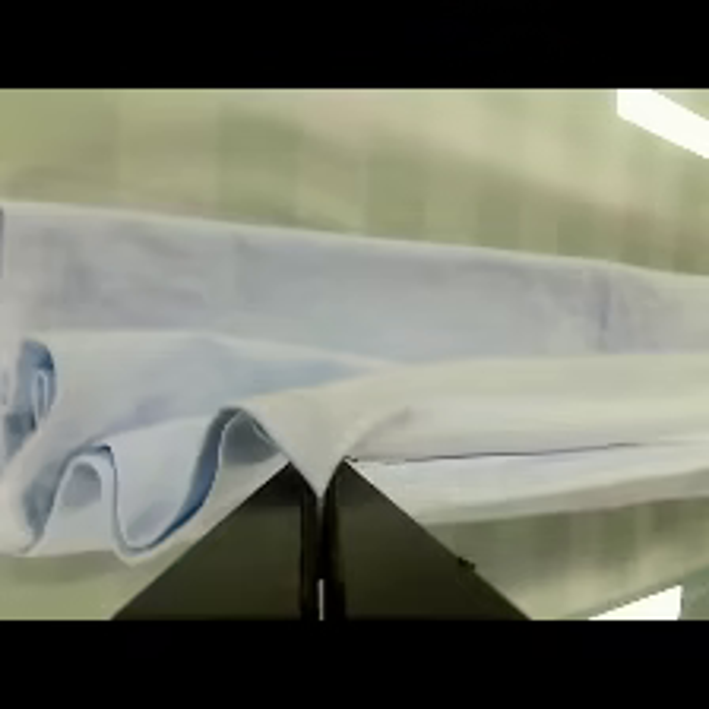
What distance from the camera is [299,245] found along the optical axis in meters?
0.305

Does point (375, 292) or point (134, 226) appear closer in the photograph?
point (134, 226)

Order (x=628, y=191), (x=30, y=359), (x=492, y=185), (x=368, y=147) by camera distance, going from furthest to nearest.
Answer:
(x=628, y=191), (x=492, y=185), (x=368, y=147), (x=30, y=359)

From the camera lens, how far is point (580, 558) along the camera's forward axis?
18.71 inches

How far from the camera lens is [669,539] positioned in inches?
22.05

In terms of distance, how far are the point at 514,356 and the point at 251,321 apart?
172mm

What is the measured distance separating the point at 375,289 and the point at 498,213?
101 millimetres

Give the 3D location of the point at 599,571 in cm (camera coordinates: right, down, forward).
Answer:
(17.5, 13.3, 49.4)

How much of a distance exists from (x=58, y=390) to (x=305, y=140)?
0.467 feet

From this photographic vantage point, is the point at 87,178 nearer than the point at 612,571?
Yes

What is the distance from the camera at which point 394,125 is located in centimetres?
34.1

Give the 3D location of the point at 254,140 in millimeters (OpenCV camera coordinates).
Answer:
(-29, -87, 291)

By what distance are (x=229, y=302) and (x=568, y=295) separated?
0.229 meters

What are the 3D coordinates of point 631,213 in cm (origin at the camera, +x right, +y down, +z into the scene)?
(19.5, -9.9, 49.1)

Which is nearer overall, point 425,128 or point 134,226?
point 134,226

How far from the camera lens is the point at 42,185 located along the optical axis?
0.238 m

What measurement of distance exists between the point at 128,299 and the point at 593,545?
0.355 m

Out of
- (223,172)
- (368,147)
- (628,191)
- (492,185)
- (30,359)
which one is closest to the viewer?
(30,359)

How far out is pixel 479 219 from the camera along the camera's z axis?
38.6 centimetres

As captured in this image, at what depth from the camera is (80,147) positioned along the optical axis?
0.246m

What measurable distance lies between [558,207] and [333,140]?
17.4 centimetres

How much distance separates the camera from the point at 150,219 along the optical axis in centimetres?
26.1

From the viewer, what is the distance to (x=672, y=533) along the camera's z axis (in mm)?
562
